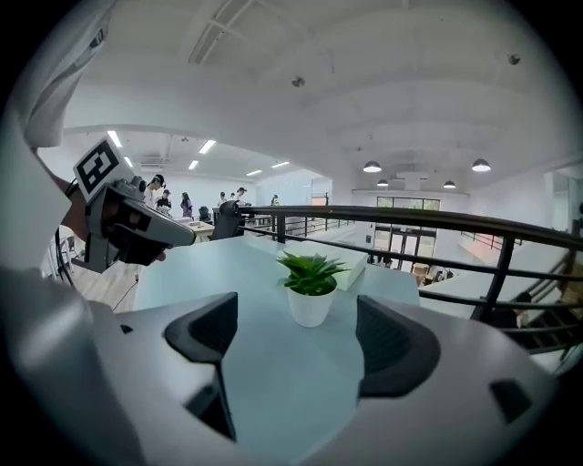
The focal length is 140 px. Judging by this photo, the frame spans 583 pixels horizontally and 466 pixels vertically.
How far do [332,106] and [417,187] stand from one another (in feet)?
16.23

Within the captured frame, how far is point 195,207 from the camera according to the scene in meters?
6.20

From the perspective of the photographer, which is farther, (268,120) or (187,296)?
(268,120)

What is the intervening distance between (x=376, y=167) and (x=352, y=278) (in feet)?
13.16

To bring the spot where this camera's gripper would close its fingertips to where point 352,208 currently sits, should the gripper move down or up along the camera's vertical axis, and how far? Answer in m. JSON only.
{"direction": "up", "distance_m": 0.166}

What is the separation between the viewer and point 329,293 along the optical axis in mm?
243

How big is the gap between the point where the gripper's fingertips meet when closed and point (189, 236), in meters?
0.15

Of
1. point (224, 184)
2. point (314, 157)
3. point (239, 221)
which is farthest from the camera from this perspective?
point (224, 184)

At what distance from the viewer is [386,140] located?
372.3 centimetres

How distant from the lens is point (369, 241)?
7594 millimetres

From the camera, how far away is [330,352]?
0.635ft

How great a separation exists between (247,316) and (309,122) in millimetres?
4568

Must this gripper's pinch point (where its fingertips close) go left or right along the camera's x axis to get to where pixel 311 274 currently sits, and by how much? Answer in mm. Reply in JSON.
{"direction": "right", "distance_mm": 38}

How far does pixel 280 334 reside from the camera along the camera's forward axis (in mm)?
239

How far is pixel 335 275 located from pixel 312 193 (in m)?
6.03

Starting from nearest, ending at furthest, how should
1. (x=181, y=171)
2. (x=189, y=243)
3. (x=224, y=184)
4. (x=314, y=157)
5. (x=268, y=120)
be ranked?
(x=189, y=243), (x=268, y=120), (x=314, y=157), (x=181, y=171), (x=224, y=184)

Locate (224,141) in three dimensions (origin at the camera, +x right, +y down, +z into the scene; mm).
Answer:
(-1217, -1517, 1965)

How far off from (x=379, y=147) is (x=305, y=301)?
19.919ft

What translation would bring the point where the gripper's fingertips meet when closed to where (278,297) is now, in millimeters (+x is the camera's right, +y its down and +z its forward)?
(-42, 141, 261)

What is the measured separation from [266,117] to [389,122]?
3.40 m

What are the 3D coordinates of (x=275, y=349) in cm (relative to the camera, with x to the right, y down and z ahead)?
(-3.6, 22.0, 20.2)

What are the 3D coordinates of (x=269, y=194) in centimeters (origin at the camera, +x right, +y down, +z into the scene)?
(-138.0, -186.5, 701.1)

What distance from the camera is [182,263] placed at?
54.4 cm

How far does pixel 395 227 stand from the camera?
6784 mm

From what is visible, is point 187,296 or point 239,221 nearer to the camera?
point 187,296

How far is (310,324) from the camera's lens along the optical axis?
0.835 feet

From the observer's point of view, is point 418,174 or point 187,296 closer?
point 187,296
